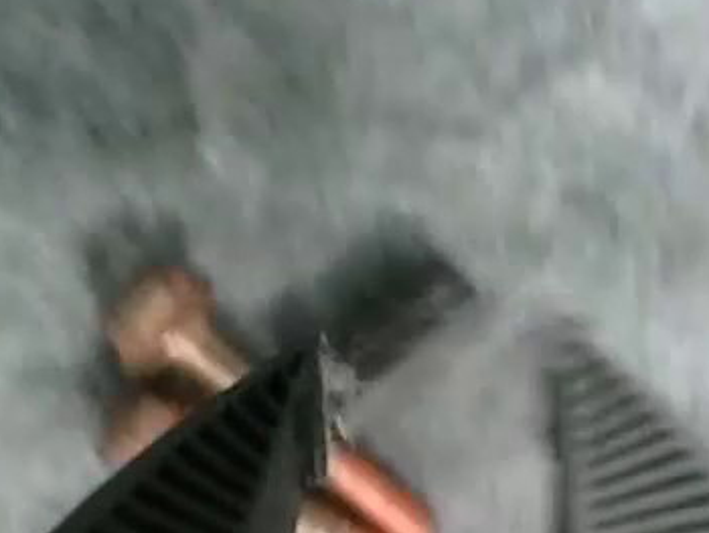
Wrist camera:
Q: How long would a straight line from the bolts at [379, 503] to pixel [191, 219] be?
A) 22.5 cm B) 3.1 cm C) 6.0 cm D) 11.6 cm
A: C
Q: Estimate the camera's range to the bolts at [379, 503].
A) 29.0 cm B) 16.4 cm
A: B
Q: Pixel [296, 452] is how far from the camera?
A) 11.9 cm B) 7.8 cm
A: A
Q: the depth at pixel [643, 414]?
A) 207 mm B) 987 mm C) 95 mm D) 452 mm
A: C
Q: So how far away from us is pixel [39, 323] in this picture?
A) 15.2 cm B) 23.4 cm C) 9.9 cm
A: A
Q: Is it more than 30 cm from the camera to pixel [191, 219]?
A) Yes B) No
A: B
